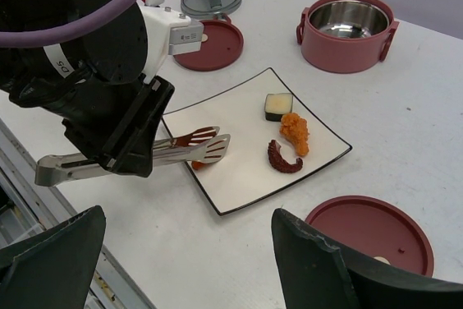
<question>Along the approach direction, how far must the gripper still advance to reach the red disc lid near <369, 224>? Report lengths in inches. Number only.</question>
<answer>5.2</answer>
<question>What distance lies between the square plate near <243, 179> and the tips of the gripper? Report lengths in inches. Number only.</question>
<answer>12.5</answer>
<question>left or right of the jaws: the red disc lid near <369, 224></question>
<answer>right</answer>
